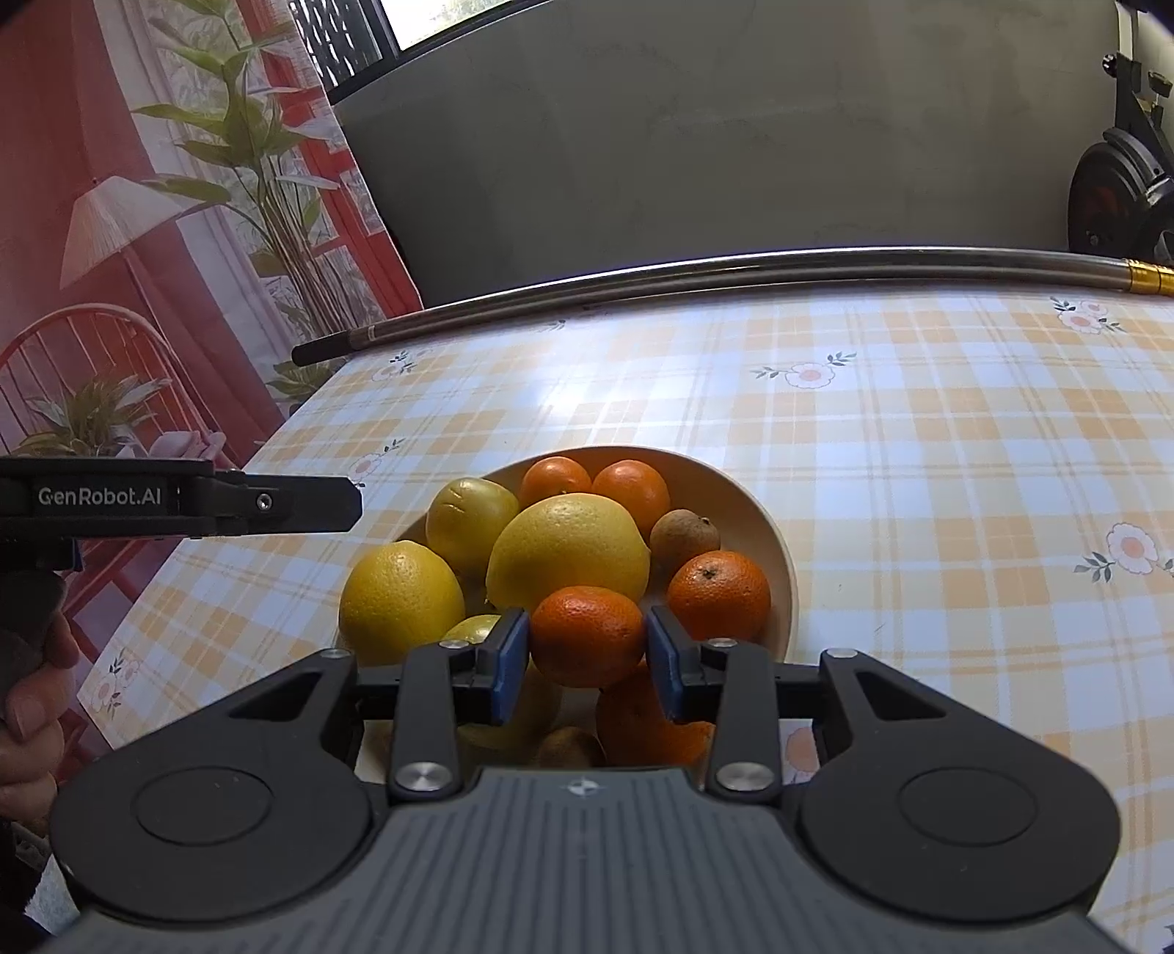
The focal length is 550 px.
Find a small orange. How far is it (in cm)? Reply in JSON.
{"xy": [556, 475], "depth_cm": 25.2}
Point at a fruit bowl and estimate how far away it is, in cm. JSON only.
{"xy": [698, 488], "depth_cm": 24.0}
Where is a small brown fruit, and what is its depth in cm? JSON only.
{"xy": [682, 534], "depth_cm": 21.6}
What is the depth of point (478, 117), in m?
1.269
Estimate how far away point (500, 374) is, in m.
0.442
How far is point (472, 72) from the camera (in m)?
1.172
